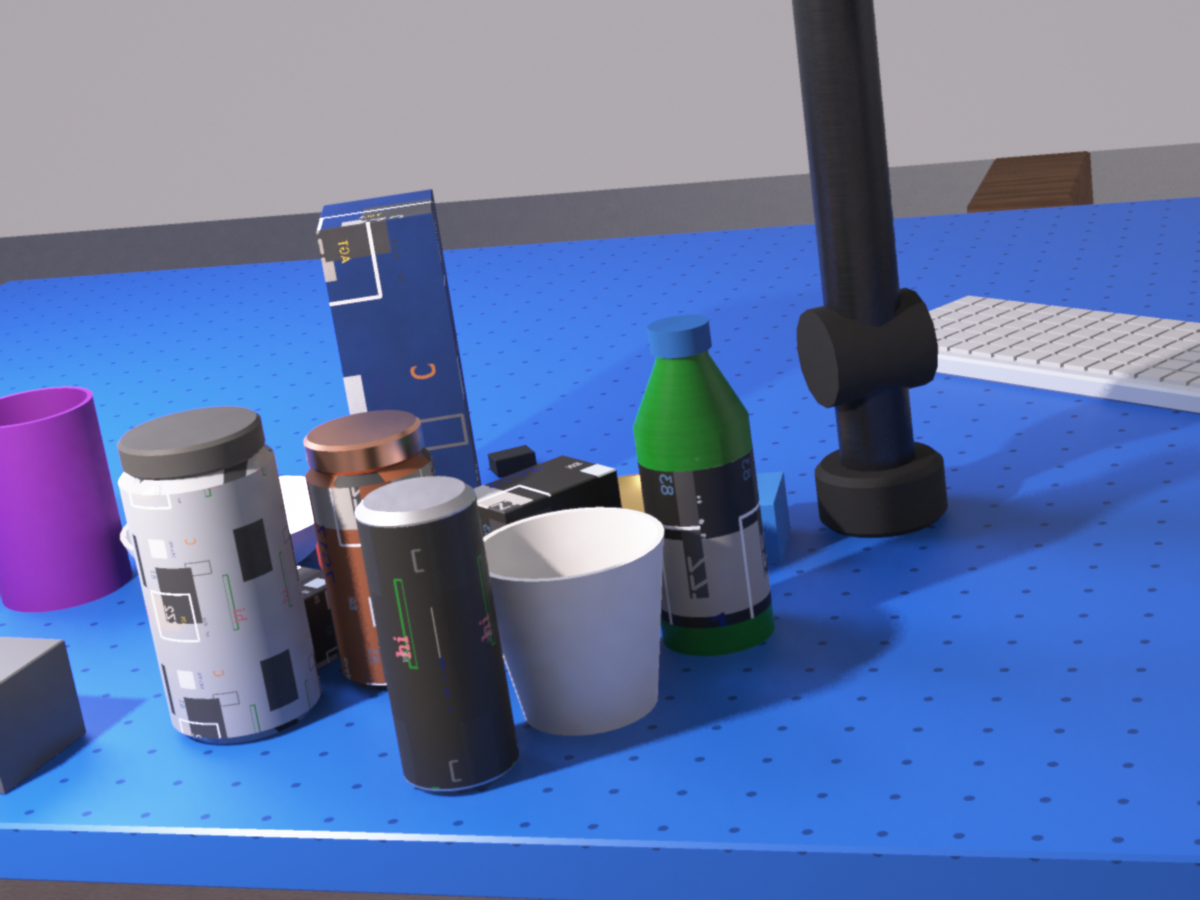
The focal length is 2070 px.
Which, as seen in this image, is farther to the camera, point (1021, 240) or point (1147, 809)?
point (1021, 240)

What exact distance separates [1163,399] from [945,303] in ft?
1.09

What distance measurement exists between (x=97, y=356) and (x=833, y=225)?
0.91m

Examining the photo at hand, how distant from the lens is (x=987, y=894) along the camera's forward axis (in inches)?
32.04

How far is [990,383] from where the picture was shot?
4.523ft

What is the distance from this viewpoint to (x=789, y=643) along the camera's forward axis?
3.355 feet

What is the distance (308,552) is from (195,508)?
251 mm

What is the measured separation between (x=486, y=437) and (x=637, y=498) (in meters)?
0.22

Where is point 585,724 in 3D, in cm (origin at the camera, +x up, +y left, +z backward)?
(-12.6, 0.7, -95.4)

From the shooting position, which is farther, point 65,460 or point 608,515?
point 65,460

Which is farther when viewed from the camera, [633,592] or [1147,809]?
[633,592]

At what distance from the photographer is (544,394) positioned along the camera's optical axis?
4.927ft

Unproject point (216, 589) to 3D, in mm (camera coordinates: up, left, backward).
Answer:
(-65, 180, -971)

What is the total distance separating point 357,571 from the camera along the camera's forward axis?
1011 millimetres

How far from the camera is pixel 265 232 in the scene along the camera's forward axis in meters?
5.91

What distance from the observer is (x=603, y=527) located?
99.9 centimetres

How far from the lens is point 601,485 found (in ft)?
3.42

